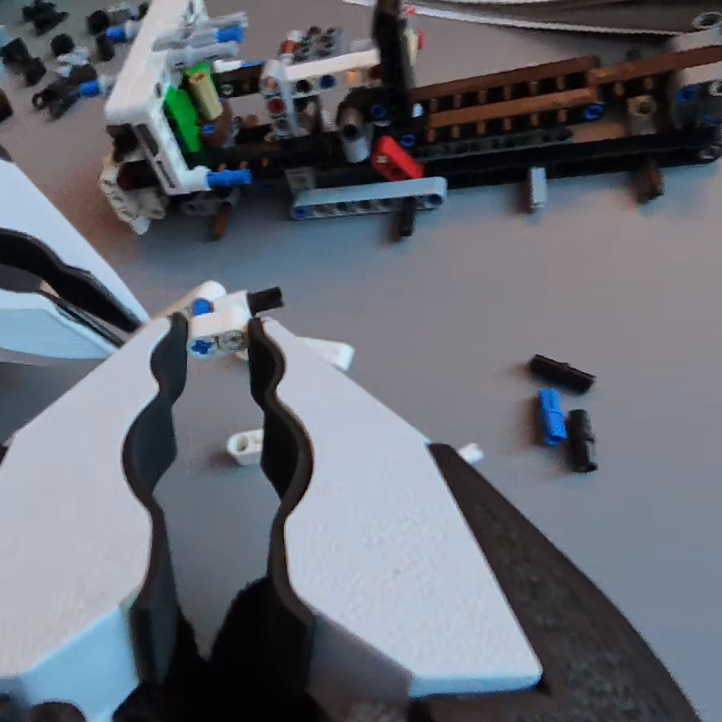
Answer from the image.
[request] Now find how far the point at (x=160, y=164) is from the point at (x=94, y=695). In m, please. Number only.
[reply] 0.187
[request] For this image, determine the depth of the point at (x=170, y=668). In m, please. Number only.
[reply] 0.153
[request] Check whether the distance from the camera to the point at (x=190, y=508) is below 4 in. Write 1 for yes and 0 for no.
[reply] 0
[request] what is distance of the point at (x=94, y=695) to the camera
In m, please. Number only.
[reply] 0.062
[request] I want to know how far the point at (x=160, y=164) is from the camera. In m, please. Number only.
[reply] 0.210
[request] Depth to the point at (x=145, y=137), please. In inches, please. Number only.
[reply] 7.9
